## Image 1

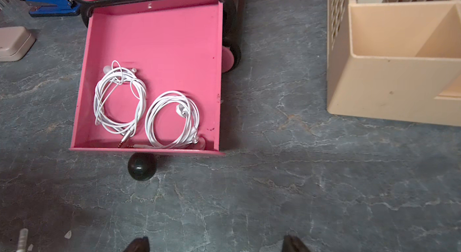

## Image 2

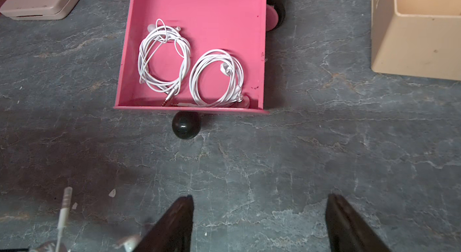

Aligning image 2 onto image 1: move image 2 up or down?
down
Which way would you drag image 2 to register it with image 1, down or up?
down
